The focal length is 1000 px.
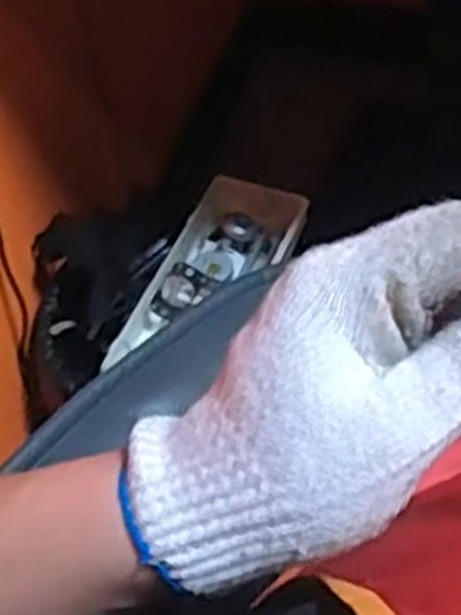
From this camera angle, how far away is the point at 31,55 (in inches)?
38.77

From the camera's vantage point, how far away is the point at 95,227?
106.3cm

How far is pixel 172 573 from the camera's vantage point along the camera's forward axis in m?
0.32

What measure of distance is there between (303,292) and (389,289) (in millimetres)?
26

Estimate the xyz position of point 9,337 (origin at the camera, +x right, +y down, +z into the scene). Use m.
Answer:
(-0.212, 0.028, 0.981)

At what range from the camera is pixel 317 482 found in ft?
0.96

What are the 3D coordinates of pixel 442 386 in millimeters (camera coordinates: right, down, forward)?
(62, 23, 293)

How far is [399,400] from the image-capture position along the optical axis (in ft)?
0.96

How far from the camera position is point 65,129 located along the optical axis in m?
1.08

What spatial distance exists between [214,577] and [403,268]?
111mm

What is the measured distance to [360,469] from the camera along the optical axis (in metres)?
0.29

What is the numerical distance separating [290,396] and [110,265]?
2.243ft

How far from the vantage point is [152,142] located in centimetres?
116.9

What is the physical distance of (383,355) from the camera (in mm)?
302

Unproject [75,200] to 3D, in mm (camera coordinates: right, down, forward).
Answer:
(-177, -123, 1151)

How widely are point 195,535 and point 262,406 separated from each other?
0.05 meters
